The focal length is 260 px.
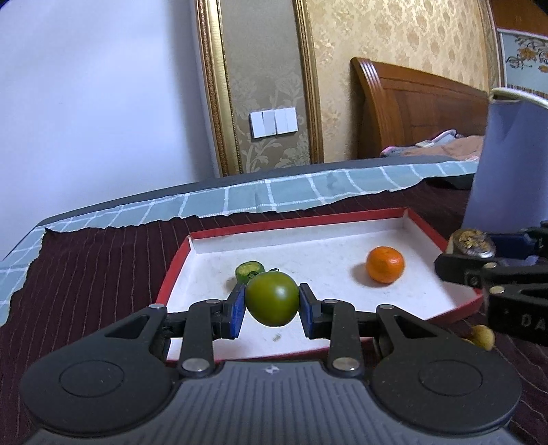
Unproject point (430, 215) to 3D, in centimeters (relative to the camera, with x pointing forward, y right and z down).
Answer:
(37.2, 26.8, -1.9)

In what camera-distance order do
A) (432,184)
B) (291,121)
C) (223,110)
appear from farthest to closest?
(291,121)
(223,110)
(432,184)

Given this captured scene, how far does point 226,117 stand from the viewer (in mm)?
760

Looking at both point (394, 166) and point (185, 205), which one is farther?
point (394, 166)

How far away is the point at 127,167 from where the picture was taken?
2.594ft

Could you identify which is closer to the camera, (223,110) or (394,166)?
(394,166)

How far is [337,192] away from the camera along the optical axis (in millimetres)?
489

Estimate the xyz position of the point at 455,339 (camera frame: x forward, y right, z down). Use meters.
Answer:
(0.061, 0.059, 0.036)

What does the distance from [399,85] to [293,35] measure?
58.2 cm

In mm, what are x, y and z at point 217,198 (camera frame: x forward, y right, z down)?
(519, -111, -59)

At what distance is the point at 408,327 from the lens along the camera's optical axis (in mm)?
80

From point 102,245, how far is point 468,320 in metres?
0.560

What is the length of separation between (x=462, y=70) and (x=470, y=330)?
6.957ft

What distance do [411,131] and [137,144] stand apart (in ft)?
3.911

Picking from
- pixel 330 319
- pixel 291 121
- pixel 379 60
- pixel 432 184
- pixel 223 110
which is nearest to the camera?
pixel 330 319

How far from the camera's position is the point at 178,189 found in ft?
1.994

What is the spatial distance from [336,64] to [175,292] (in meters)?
1.052

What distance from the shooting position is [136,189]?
83.3cm

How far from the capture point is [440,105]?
1.129 metres

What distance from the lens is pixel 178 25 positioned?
0.632 metres

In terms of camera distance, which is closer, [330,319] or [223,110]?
[330,319]

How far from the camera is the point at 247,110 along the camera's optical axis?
2.595ft

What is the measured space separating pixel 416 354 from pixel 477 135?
6.881 feet
